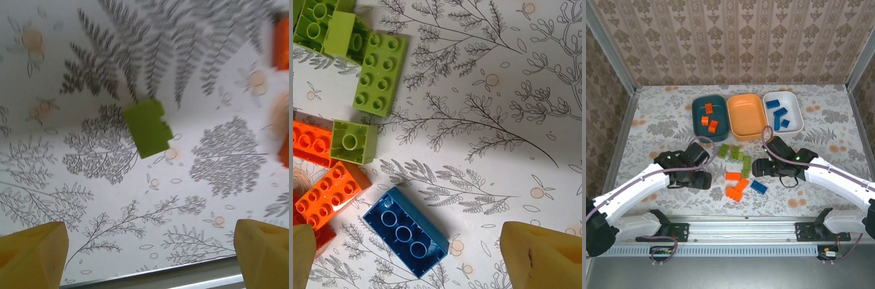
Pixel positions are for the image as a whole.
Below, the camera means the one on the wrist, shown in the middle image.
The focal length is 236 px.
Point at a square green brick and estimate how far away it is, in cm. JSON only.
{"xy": [353, 141], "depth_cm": 19.2}
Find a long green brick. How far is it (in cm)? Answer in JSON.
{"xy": [380, 73], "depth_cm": 18.9}
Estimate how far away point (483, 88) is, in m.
0.177
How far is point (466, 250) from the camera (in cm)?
18.7
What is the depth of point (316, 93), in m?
0.218
